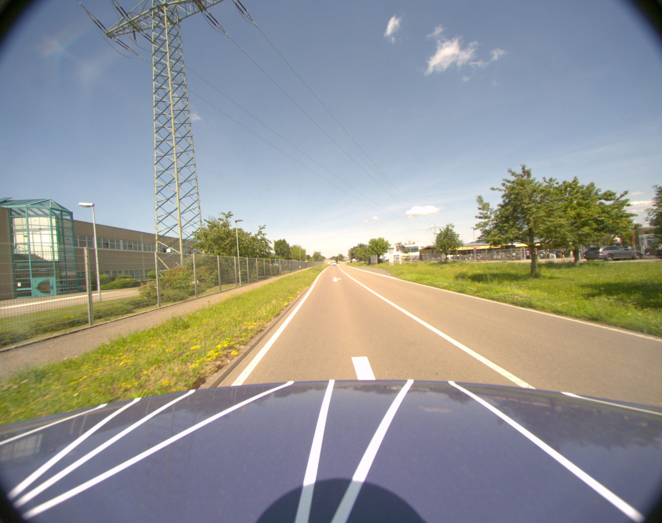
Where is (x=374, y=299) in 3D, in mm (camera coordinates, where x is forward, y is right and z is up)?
(9983, 1813, -1530)

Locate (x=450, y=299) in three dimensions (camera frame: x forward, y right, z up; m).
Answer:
(9.55, 4.84, -1.44)

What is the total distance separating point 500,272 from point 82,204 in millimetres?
32455

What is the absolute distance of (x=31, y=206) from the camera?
2662 centimetres

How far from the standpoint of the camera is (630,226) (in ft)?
45.6

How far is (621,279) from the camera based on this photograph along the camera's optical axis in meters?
10.6

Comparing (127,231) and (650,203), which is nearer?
(650,203)

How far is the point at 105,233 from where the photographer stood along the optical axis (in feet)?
125

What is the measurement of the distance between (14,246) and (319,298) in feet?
127

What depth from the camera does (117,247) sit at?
1586 inches

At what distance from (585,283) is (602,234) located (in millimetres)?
8370

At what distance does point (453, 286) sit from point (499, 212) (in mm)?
4928

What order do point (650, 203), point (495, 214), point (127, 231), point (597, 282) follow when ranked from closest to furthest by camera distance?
point (650, 203) < point (597, 282) < point (495, 214) < point (127, 231)

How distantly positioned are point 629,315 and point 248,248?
21553 millimetres

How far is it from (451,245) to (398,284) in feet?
63.2

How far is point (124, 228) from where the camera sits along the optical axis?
4198 centimetres

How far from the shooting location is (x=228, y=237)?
857 inches

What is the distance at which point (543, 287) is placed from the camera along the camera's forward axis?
33.8 ft

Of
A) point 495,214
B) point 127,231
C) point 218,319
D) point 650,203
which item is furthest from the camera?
point 127,231

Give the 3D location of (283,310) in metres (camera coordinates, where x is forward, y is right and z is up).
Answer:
(7.73, -1.63, -1.55)

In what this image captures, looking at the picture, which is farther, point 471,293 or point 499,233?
point 499,233

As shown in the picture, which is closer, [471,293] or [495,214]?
[471,293]

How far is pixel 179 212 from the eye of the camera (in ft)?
73.5
